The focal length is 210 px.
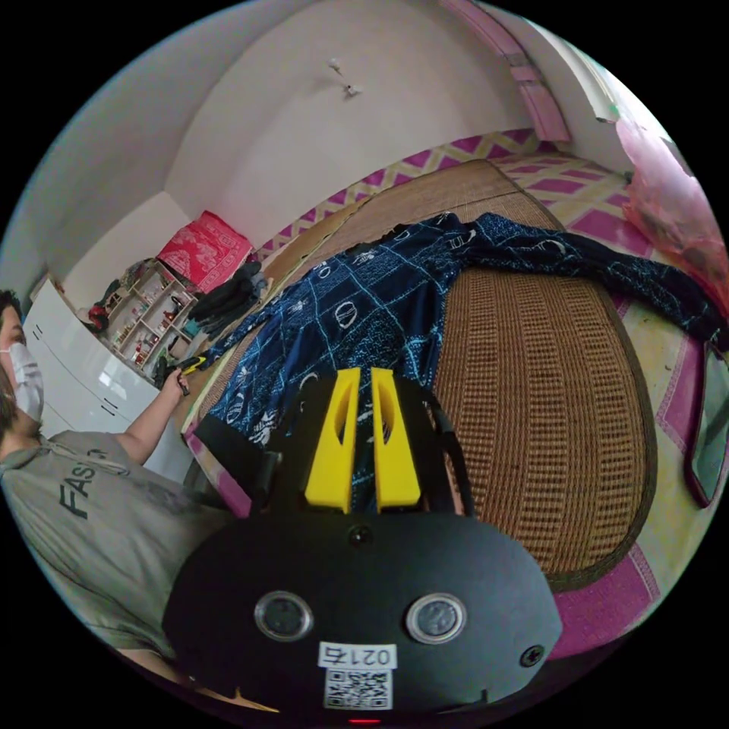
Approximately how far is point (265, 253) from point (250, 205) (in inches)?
26.49

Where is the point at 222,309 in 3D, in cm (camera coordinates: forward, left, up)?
(73.1, 57.8, 24.0)

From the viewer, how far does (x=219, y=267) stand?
2.048m

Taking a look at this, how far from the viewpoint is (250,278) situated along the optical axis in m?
0.714

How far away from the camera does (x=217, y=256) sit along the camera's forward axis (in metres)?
2.021

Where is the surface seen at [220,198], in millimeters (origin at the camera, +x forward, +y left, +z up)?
(1723, 1746, 2041)

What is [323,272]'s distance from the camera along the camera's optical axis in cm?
61.0

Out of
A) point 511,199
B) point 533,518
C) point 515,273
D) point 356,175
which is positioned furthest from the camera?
point 356,175

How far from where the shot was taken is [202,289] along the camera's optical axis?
1.949 m

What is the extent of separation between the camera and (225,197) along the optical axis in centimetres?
170.2

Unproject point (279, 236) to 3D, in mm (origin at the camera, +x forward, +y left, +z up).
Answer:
(2102, 1013, 1536)

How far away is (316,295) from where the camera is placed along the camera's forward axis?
1.736ft

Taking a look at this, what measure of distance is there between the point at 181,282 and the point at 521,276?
3123 mm

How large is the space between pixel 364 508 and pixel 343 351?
0.740 feet

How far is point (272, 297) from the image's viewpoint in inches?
30.66

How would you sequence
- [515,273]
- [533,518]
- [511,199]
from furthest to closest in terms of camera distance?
1. [511,199]
2. [515,273]
3. [533,518]

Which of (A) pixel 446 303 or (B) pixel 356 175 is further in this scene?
(B) pixel 356 175

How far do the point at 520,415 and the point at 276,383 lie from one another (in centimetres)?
36.2

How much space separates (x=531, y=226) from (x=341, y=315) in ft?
1.283

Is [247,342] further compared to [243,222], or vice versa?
[243,222]

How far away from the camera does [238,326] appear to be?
0.755 meters

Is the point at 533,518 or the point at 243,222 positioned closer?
the point at 533,518

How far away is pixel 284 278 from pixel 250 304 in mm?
209
